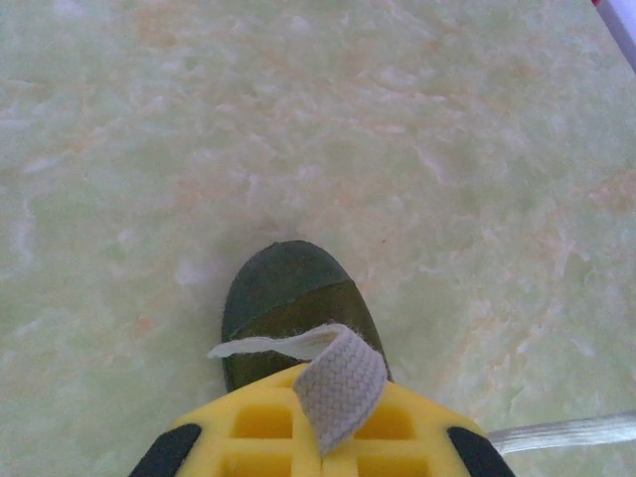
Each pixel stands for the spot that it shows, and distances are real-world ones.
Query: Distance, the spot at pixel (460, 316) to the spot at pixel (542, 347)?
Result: roughly 8.6 cm
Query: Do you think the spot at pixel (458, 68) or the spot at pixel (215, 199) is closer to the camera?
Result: the spot at pixel (215, 199)
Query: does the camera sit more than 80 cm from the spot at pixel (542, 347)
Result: no
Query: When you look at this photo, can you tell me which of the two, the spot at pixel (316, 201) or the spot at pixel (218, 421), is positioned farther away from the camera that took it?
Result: the spot at pixel (316, 201)
